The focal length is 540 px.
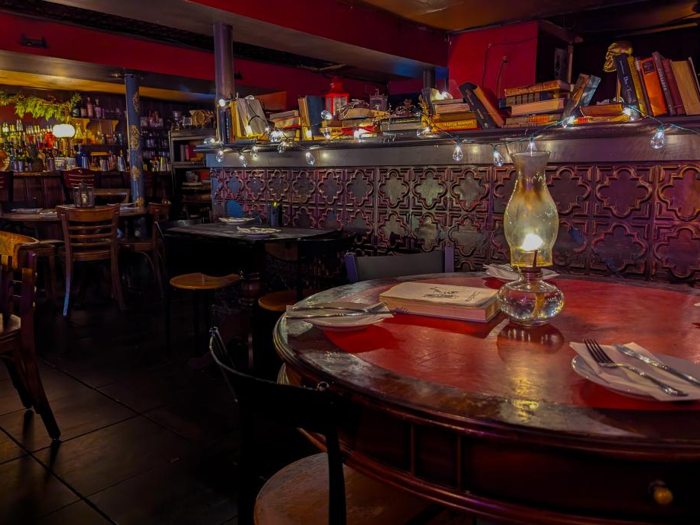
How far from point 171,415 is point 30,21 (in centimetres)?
626

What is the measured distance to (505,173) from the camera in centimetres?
305

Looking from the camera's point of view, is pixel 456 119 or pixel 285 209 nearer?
pixel 456 119

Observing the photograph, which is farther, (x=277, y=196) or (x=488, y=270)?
(x=277, y=196)

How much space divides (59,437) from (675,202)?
3.08 m

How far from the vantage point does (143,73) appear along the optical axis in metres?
8.12

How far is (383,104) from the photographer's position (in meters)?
3.79

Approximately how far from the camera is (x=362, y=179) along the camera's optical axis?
378cm

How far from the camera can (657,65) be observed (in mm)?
2417

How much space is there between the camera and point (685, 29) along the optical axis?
720 cm

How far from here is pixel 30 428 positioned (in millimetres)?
2601

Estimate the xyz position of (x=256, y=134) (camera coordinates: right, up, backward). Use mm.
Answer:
(-750, 1023, -4254)

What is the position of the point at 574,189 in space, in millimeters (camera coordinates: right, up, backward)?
(1158, 376, -2819)

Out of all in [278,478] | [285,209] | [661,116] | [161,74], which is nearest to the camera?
[278,478]

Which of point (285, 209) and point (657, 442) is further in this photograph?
point (285, 209)

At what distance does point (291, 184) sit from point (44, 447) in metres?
2.54

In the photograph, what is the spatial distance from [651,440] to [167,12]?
191 inches

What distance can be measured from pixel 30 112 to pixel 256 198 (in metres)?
8.10

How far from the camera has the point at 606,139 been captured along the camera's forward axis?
8.74 ft

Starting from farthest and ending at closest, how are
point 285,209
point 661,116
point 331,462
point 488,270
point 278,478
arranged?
point 285,209
point 661,116
point 488,270
point 278,478
point 331,462

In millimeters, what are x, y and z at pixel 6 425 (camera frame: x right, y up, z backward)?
(-1720, -817, -2628)

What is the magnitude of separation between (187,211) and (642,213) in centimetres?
772

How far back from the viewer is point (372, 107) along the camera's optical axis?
3785 mm
